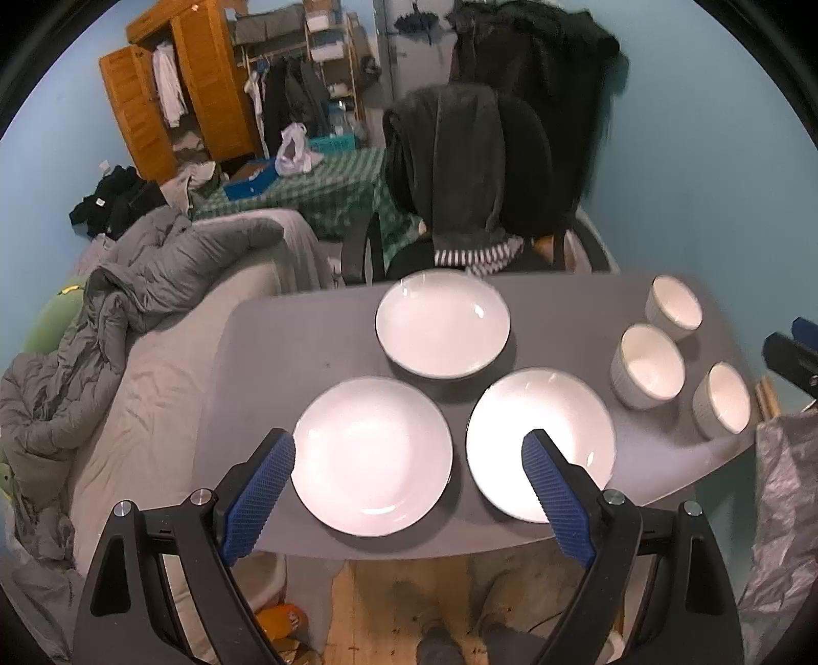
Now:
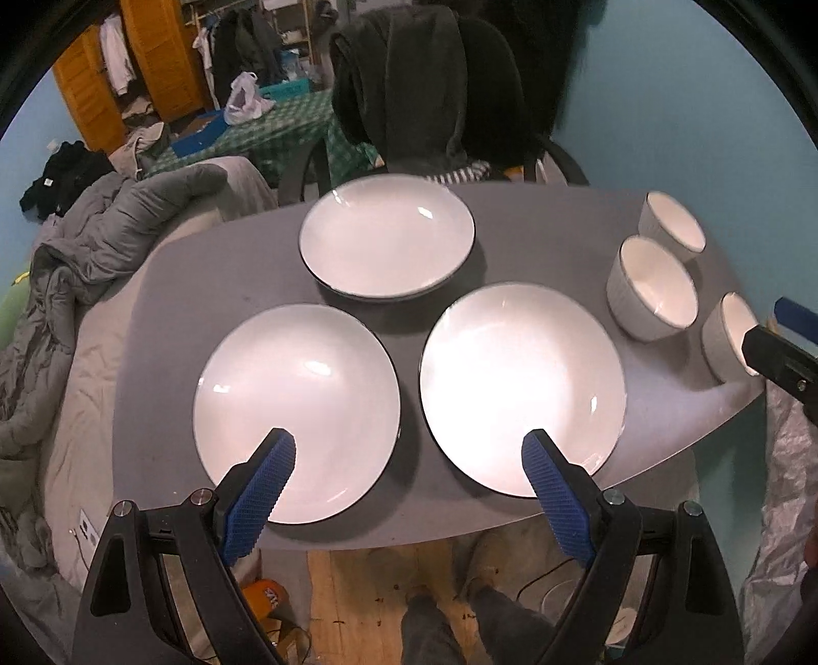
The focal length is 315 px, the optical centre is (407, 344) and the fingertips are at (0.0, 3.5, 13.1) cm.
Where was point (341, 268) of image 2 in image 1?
[408, 349]
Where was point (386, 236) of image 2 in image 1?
[442, 325]
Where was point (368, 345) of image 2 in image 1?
[431, 413]
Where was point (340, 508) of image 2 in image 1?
[401, 527]
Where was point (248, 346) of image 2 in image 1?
[336, 406]
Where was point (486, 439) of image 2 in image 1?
[511, 482]
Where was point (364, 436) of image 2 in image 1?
[423, 477]
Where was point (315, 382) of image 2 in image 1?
[387, 437]
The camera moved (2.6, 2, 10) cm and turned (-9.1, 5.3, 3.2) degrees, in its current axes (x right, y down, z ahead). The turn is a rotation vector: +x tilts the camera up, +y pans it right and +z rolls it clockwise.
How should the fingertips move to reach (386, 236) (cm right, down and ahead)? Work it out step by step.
Same point in image 1: (442, 325)
Lens distortion: too large to triangulate
Estimated depth ≈ 32.1 cm
Right of the camera ≈ -2.3 cm
Down from the camera ≈ -11.6 cm
From the fingertips = (right, down, depth) - fingertips = (-2.3, -11.6, 32.1) - (0.0, 3.5, 13.1) = (-2.3, -15.1, 19.0) cm
Between the fingers? no
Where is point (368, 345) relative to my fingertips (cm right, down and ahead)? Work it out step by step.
Same point in image 1: (431, 413)
Lens distortion: small
With the camera's turn undone = (431, 413) rotated by (9.1, -5.3, -3.2) degrees = (404, 361)
Disparity in x = 404 - 368 = 36 px
Pixels from centre = 404 - 407 = -3 px
Depth = (focal length * move right - pixels from centre * move ahead) / disparity = (315 * 2.6 - (-3) * 10) / 36 = (819 - (-30)) / 36 = 849 / 36 = 23.6 cm
Right of the camera = (x - centre x) * depth / focal length = (368 - 407) * 23.6 / 315 = -2.9 cm
Down from the camera = (y - centre y) * depth / focal length = (345 - 344) * 23.6 / 315 = 0.1 cm
From the fingertips = (right, down, depth) - fingertips = (-2.9, 0.1, 23.6) - (0.0, 3.5, 13.1) = (-2.9, -3.4, 10.5) cm
Between the fingers? no
